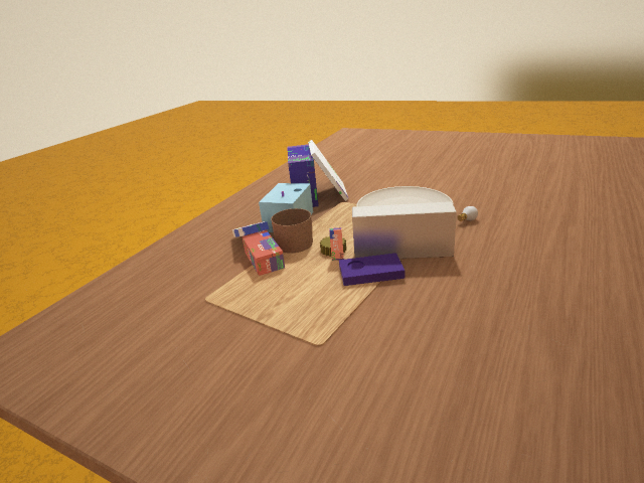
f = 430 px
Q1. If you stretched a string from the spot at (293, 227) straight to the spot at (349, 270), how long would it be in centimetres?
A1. 12.3

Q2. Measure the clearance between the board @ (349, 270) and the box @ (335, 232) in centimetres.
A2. 2.2

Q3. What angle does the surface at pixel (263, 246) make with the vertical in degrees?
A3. 90

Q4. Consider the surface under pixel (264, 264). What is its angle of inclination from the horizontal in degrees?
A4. 90

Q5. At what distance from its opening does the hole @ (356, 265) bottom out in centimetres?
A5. 0.3

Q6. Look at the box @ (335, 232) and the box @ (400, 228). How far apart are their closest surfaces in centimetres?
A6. 1.7

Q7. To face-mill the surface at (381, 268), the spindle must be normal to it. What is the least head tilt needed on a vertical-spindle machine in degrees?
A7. 2

